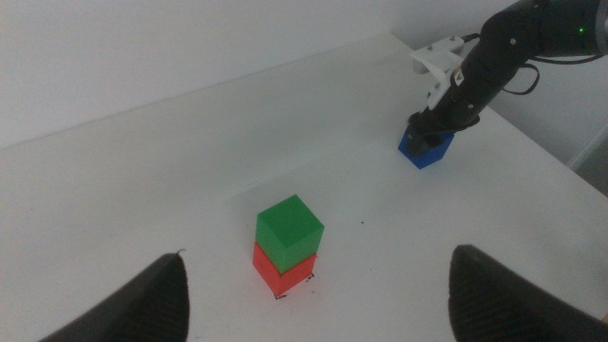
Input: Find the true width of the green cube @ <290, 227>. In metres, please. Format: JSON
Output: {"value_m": 0.065}
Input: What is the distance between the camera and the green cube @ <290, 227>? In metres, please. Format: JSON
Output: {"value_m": 0.431}
